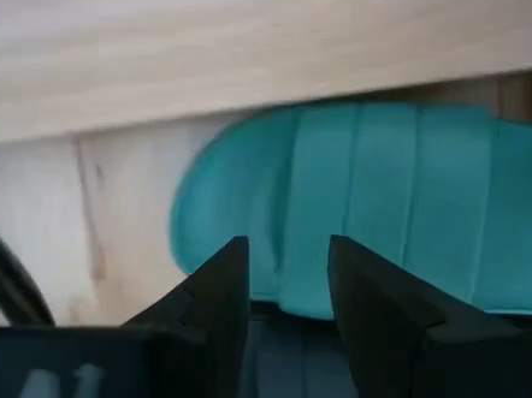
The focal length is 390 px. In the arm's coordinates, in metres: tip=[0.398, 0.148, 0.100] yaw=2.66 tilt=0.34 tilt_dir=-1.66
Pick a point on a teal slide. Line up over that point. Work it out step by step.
Teal slide: pixel (476, 195)
Going straight down, the gripper lands at: (297, 226)
Error right in the picture ≈ 0.063 m
Error up in the picture ≈ 0.014 m
Picture right, in the arm's axes = (cos(yaw), sin(yaw)) = (cos(2.66), sin(2.66)) = (-0.886, 0.463)
Picture up, in the arm's axes = (-sin(yaw), cos(yaw)) = (-0.463, -0.886)
Move = error right · picture right + error up · picture up = 0.063 · (-0.886, 0.463) + 0.014 · (-0.463, -0.886) = (-0.062, 0.017) m
New position = tip + move = (0.398, 0.148) + (-0.062, 0.017) = (0.336, 0.165) m
Length of the move = √((-0.062)² + 0.017²) = 0.064 m
Lined up to begin with (within 0.02 m)? 0.064 ≥ 0.02, so no
